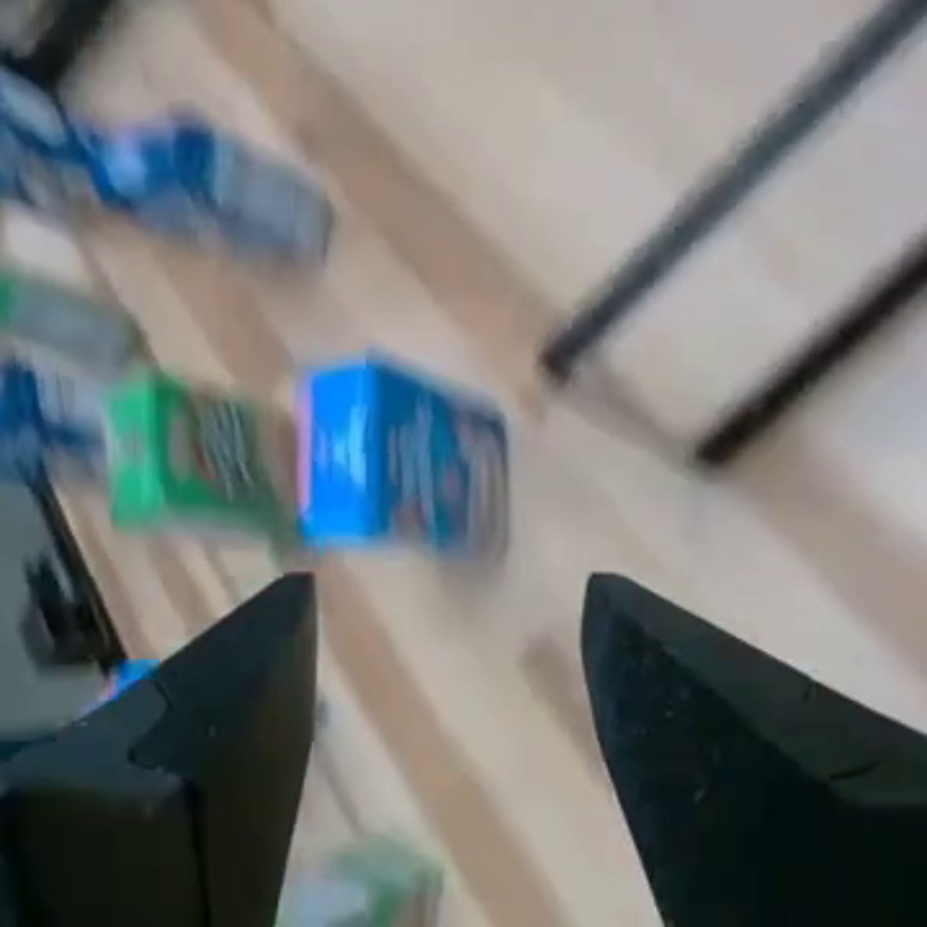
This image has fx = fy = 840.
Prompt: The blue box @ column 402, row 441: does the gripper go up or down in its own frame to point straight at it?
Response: Down

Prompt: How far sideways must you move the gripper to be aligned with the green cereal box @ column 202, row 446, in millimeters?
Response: Left by 99 mm

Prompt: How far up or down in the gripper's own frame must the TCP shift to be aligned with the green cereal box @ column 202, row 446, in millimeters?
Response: Down by 86 mm

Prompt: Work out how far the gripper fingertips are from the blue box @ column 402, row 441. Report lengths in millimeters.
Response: 239 mm

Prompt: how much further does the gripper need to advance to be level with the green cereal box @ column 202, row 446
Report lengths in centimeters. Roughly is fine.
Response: 31 cm

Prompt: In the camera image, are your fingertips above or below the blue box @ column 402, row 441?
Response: Below

